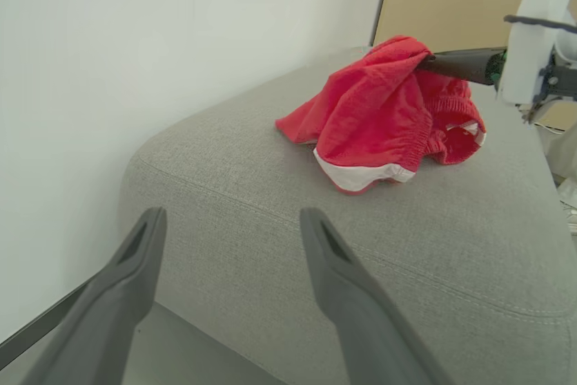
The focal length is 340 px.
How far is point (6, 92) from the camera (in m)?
0.40
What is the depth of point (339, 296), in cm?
8.5
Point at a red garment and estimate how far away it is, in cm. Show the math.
Location: (392, 115)
Edges: (348, 66), (414, 172)
Size in the image = √((414 - 348)² + (172 - 66)²) = 125 px
Physical size ≈ 12.6 cm
Distance = focal length × physical size / size in the image = 340 × 12.6 / 125 = 34.3 cm
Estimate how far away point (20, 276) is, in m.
0.52
